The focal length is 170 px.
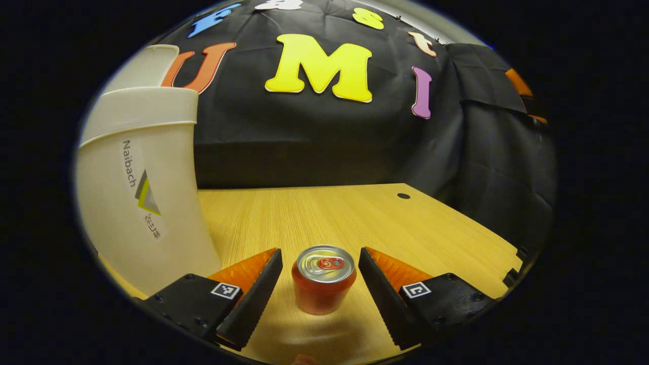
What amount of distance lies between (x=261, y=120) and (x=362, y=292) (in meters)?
0.50

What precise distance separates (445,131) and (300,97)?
2.063 ft

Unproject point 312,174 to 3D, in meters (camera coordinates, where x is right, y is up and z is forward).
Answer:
(-0.036, 0.047, 0.544)

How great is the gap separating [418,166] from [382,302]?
0.68 m

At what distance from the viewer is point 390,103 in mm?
491

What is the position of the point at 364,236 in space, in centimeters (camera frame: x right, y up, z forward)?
(8.7, -12.1, 32.0)

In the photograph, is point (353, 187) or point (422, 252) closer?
point (422, 252)

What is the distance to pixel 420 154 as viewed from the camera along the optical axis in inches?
23.13

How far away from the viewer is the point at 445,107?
1.608 ft

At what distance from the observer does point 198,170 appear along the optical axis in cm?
39.2

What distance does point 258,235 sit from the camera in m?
0.29

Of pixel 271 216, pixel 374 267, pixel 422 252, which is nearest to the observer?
pixel 374 267

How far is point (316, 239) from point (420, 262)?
0.706 feet

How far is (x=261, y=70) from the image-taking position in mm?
330

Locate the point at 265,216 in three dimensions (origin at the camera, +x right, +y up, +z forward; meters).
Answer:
(-0.138, -0.081, 0.368)

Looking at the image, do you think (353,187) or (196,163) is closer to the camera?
(196,163)

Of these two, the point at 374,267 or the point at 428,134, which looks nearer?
the point at 374,267

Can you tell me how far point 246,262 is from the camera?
0.349 feet

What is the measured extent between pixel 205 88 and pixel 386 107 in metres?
0.61

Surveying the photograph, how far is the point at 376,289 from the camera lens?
8.9cm

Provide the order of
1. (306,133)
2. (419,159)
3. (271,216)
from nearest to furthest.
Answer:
(271,216)
(306,133)
(419,159)

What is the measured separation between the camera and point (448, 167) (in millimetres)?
608

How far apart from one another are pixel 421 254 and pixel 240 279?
12.70 inches
